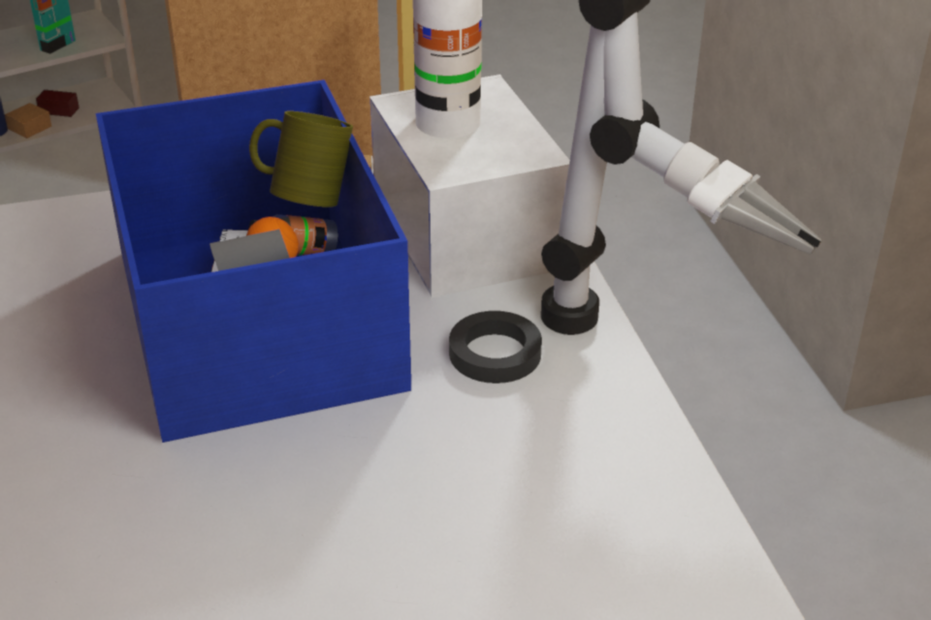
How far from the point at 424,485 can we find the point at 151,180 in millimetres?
603

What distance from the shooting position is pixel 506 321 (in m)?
1.711

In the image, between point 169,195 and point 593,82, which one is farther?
point 169,195

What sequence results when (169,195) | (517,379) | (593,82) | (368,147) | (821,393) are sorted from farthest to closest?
(368,147) → (821,393) → (169,195) → (517,379) → (593,82)

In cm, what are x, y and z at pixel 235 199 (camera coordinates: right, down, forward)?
(-31.7, -15.3, 186.6)

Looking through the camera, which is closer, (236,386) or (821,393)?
(236,386)

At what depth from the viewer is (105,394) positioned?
1633mm

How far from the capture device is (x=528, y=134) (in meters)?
1.802

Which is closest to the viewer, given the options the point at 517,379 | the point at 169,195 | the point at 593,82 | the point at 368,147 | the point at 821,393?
the point at 593,82

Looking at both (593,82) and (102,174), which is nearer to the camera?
(593,82)

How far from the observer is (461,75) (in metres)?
1.741

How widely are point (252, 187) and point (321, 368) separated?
0.393 metres

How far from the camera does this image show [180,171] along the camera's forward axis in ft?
5.954

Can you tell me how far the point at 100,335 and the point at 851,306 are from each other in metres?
1.518

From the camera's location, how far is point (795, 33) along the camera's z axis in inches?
105.74

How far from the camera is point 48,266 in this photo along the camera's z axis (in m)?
1.844

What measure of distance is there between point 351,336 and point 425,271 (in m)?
0.288

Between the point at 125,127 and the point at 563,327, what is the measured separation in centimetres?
62.1

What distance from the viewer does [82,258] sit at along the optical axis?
186.1 centimetres

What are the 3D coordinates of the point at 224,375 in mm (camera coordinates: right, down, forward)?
(-273, 74, 1537)

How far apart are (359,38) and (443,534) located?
6.482ft

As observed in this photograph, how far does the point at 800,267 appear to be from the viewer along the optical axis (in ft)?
9.264

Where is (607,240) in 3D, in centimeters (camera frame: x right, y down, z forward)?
(33.8, -16.5, 322.5)
